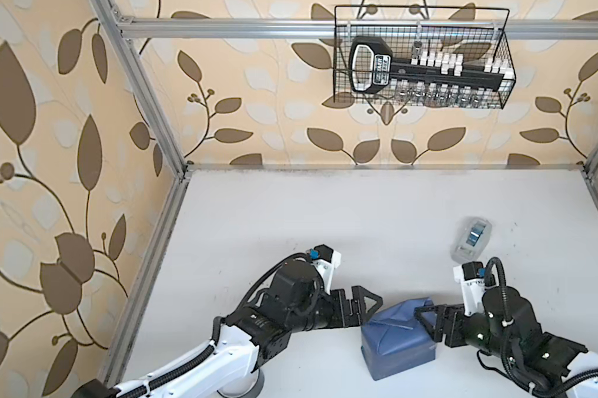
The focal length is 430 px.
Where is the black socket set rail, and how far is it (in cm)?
(426, 74), 85.5 cm
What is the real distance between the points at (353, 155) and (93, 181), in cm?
64.3
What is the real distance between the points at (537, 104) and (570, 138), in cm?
17.1
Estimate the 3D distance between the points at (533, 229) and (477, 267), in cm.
41.4
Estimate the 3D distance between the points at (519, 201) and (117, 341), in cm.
105.4
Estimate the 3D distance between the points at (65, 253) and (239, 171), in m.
0.513
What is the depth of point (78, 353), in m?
0.842
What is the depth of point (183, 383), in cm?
49.3
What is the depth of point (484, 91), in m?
0.874
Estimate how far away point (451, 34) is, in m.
0.920
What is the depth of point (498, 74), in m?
0.840
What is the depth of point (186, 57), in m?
1.005
